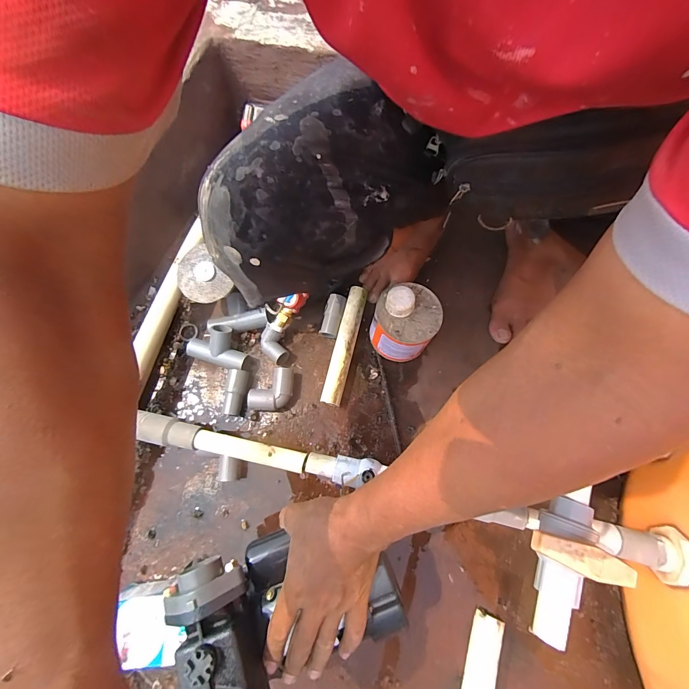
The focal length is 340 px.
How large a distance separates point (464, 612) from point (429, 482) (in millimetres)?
365

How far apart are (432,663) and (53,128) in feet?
2.088

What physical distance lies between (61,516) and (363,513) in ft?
0.696

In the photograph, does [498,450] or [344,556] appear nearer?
[498,450]

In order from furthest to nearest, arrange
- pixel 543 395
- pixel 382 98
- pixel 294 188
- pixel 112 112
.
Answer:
pixel 382 98, pixel 294 188, pixel 543 395, pixel 112 112

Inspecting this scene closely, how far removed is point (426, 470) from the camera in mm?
245

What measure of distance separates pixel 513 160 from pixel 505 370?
162 mm

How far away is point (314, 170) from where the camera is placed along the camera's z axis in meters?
0.275

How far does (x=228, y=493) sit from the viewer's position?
0.522 m

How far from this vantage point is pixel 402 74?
0.176m

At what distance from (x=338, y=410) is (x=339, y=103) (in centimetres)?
41.1

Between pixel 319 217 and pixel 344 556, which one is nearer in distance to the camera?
pixel 319 217

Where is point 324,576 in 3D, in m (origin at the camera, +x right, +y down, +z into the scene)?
(-0.019, 0.223, 0.323)

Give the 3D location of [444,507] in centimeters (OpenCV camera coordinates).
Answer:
(7.2, 11.7, 24.2)

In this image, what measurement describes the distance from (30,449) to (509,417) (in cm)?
23.7

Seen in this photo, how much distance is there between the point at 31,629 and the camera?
139 mm

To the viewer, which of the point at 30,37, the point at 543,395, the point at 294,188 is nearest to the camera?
the point at 30,37

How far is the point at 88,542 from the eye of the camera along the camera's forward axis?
0.156m

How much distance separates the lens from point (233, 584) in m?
0.338

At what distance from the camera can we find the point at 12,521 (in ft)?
0.450

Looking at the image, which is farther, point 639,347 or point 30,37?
point 639,347

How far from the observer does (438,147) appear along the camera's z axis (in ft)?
1.041

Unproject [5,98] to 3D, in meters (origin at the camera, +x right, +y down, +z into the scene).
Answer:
(-0.114, -0.083, 0.113)
